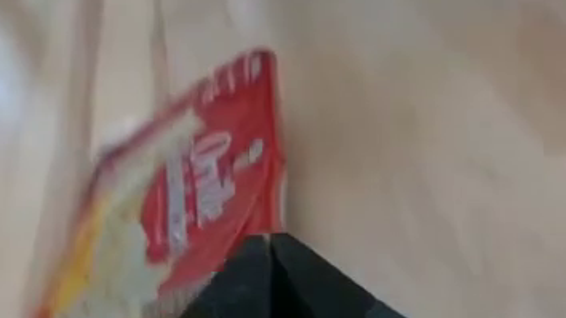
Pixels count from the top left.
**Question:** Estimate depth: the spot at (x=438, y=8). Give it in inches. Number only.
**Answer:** 11.0

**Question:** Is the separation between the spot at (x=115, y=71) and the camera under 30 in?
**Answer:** Yes

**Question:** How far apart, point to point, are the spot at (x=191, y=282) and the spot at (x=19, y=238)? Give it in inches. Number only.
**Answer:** 4.7

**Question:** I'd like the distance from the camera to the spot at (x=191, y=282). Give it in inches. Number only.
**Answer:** 5.9

